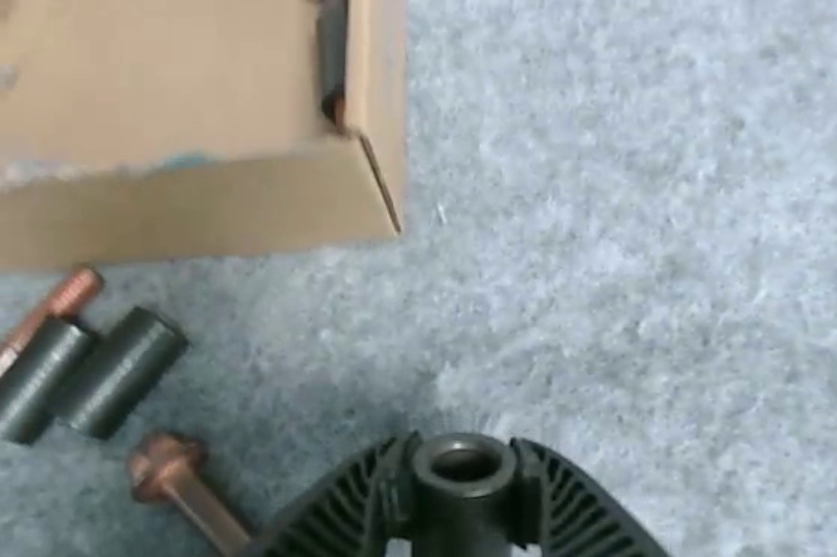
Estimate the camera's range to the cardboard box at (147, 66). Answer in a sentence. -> Relative to the camera, the cardboard box at (147, 66) sits at a depth of 9.4 inches.
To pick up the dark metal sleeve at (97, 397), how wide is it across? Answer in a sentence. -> A grasp on the dark metal sleeve at (97, 397) requires a jaw opening of about 0.7 inches.
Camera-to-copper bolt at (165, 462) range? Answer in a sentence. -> Relative to the camera, the copper bolt at (165, 462) sits at a depth of 6.6 inches.
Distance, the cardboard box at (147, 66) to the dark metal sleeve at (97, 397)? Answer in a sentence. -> The 3D distance between the cardboard box at (147, 66) and the dark metal sleeve at (97, 397) comes to 5.0 inches.
